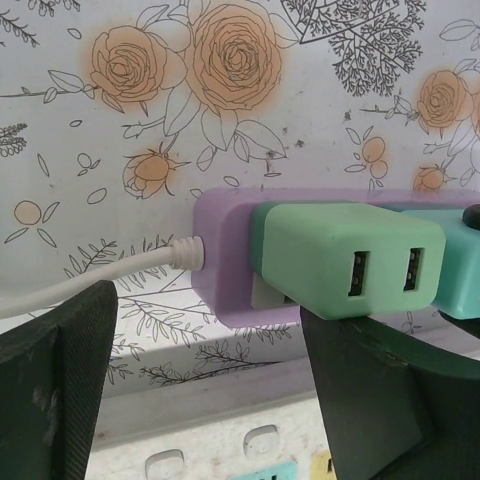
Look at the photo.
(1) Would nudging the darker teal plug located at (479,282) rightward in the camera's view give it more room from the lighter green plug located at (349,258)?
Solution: yes
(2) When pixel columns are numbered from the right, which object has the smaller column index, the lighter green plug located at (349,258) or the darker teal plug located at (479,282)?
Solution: the darker teal plug
